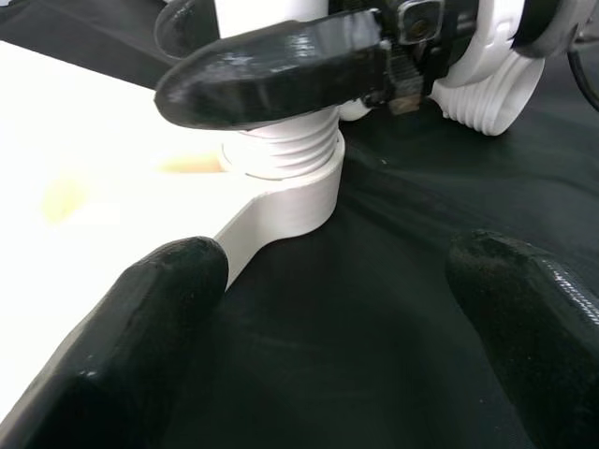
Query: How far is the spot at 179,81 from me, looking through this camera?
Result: 0.093 metres
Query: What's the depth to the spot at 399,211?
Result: 0.185 metres
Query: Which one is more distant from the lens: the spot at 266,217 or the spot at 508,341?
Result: the spot at 266,217
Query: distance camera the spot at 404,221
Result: 0.181 metres
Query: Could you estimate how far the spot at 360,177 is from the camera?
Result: 0.201 metres
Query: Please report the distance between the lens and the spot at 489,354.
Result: 0.082 metres
